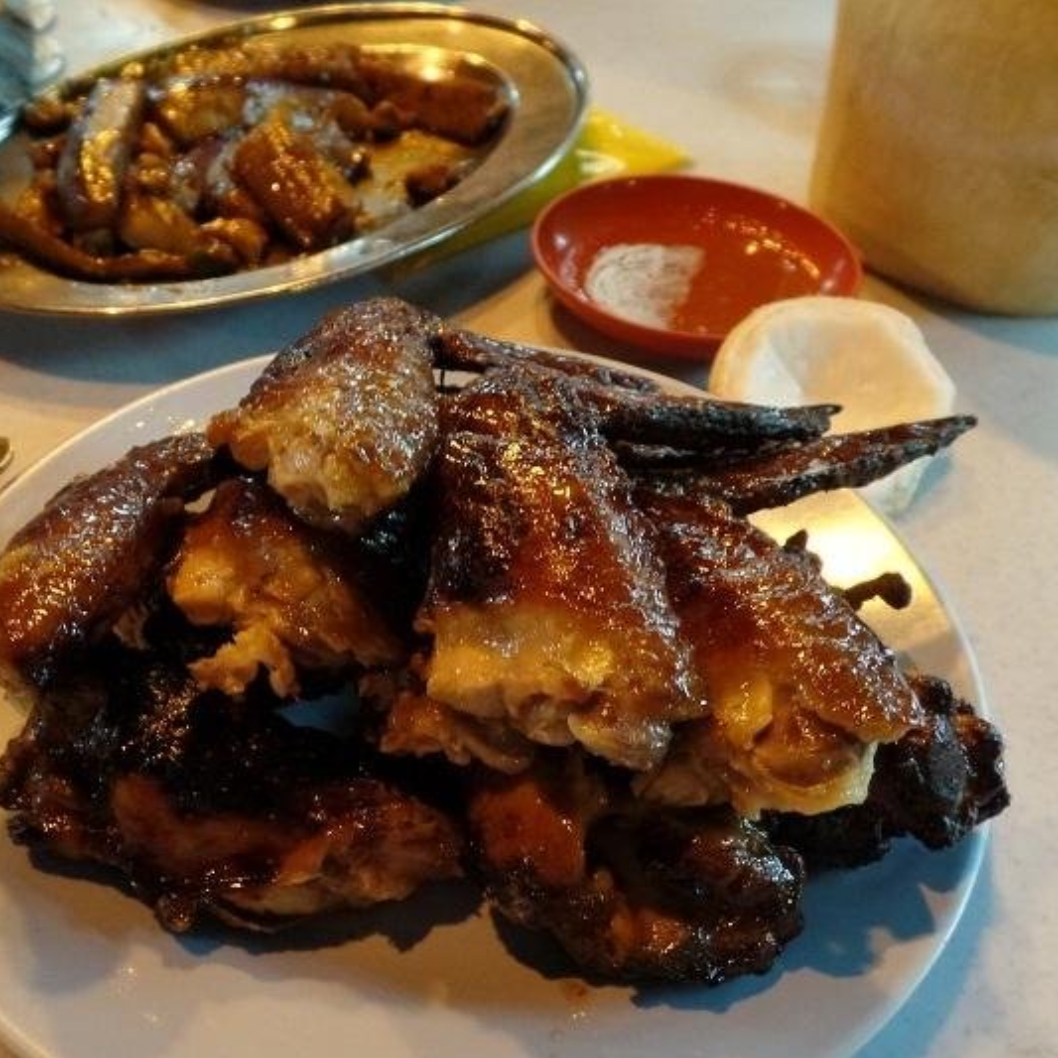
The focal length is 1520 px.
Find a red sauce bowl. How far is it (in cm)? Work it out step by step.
Position in the image: (683, 227)
Endpoints: (532, 251), (858, 259)
Size in the image = √((858 − 532)² + (259 − 251)²) = 326 px
True size ≈ 10.2 cm
Depth = focal length × true size ÷ size in the image = 1520 × 10.2 ÷ 326 = 47.6 cm
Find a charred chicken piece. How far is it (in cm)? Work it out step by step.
Position in the image: (211, 802)
Endpoints: (8, 747), (457, 870)
Size in the image = √((457 − 8)² + (870 − 747)²) = 466 px
True size ≈ 8.8 cm
Depth = focal length × true size ÷ size in the image = 1520 × 8.8 ÷ 466 = 28.7 cm
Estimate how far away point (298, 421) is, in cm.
28.6
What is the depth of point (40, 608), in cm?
28.1
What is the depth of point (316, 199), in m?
0.471
